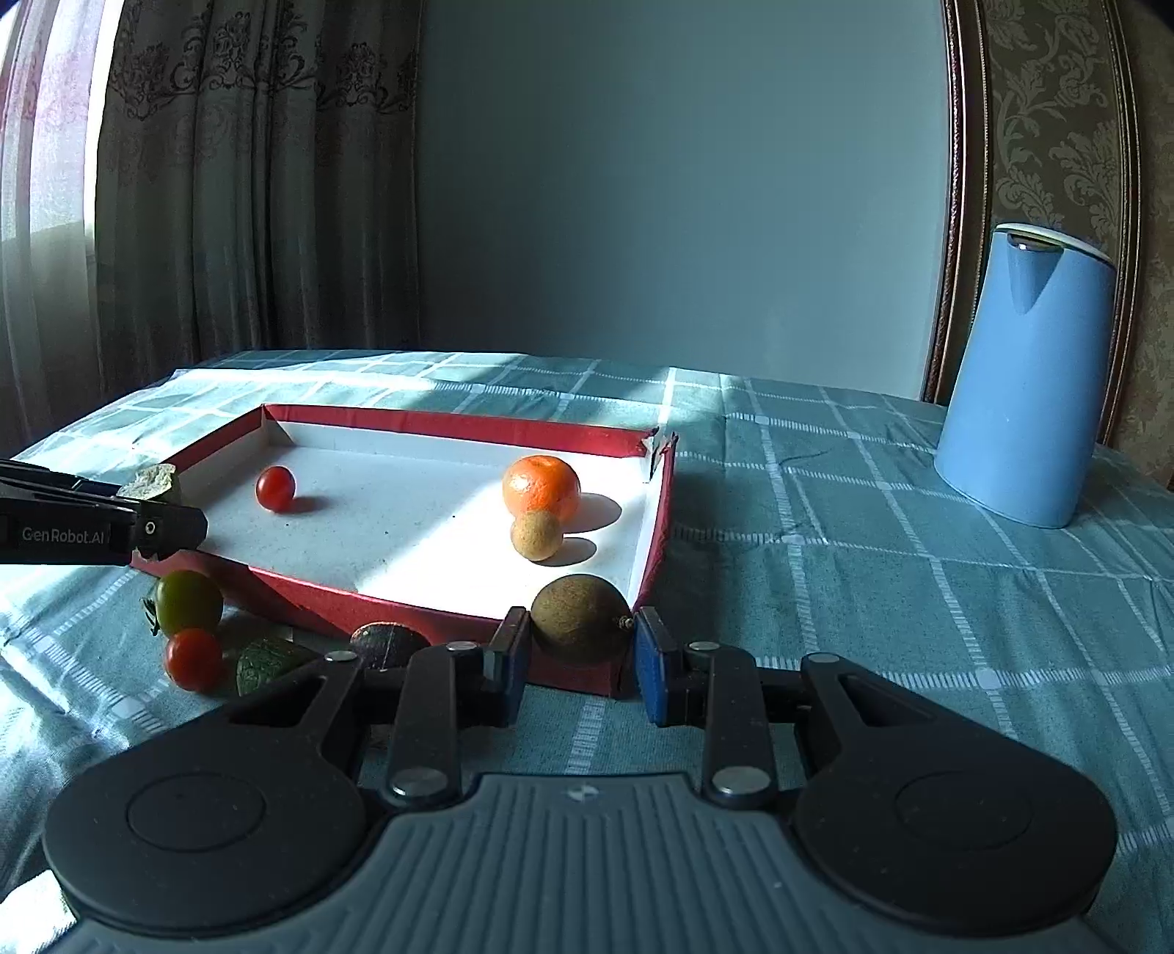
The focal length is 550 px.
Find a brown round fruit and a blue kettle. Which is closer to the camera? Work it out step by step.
Brown round fruit: at (580, 615), depth ≈ 13.7 cm
Blue kettle: at (1023, 375), depth ≈ 31.1 cm
Comparison: 13.7 < 31.1
Closer: brown round fruit
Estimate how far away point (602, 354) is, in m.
1.22
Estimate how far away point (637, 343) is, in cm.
117.4
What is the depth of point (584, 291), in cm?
117.7
